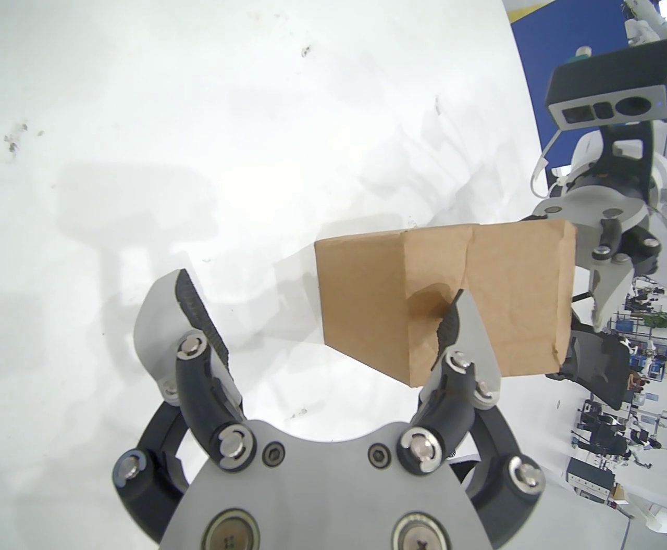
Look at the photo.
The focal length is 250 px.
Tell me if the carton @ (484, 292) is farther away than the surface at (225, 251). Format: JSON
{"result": false}
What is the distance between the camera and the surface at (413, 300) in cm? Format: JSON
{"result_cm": 11.7}
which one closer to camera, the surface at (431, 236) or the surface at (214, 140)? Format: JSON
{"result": "surface at (431, 236)"}
